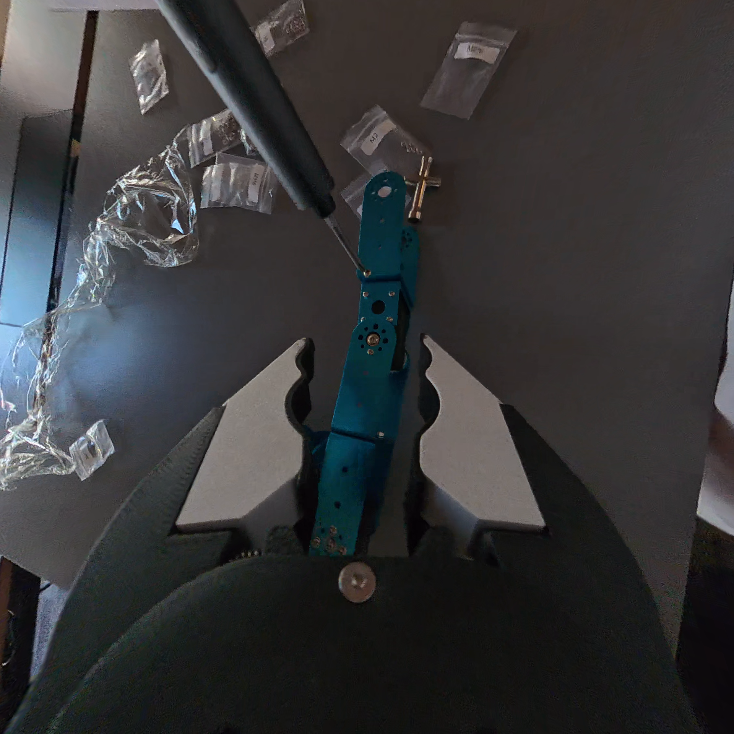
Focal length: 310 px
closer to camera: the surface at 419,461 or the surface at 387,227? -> the surface at 419,461
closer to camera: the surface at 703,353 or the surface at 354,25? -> the surface at 703,353
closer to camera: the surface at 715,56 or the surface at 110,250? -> the surface at 715,56
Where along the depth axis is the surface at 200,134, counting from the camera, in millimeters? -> 292 mm
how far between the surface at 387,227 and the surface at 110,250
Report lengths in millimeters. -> 321 mm
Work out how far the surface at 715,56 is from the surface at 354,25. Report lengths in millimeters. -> 244 mm
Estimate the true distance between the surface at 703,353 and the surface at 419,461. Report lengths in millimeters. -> 207 mm
